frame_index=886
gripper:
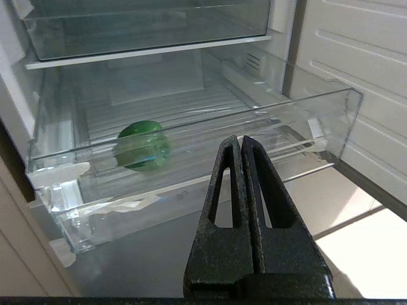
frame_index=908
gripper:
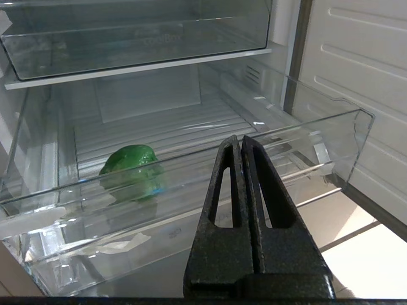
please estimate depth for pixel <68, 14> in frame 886 407mm
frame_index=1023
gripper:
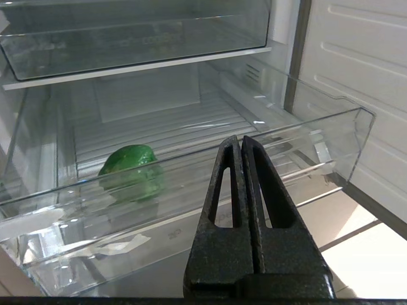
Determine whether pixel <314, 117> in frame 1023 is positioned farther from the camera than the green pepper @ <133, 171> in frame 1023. yep
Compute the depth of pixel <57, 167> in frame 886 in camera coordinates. 258mm
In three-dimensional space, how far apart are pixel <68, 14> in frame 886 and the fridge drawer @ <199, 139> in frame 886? 285mm
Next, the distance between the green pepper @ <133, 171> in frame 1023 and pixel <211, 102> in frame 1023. 399mm
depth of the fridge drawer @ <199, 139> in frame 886 316mm
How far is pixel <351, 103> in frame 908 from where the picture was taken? 377mm
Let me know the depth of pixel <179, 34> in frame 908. 434mm
